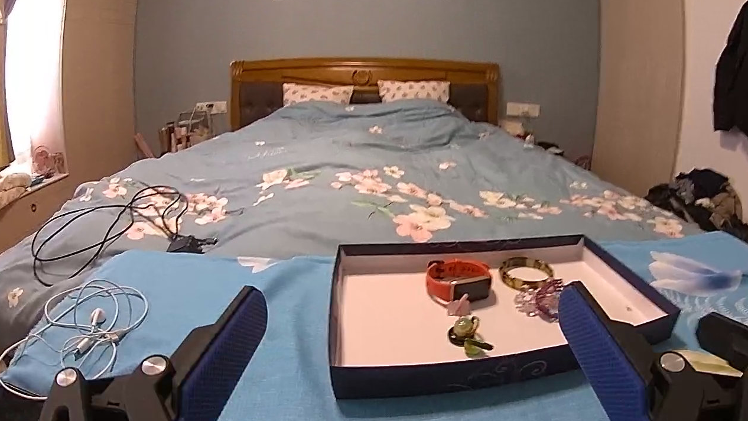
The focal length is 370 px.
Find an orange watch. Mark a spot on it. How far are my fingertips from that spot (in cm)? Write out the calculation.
Where the fingertips would meet: pixel (411, 279), depth ≈ 13.1 cm
Orange watch: pixel (461, 282), depth ≈ 32.1 cm
Ahead = object depth - fingertip depth = 32.1 - 13.1 = 19.0 cm
Right of the fingertips ≈ 4.5 cm
Down from the fingertips ≈ 5.4 cm
Straight-line distance = √(ahead² + right² + down²) = √(19.0² + 4.5² + 5.4²) = 20.3 cm
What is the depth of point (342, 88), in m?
2.175
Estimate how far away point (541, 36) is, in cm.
235.6
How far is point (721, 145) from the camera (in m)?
1.350
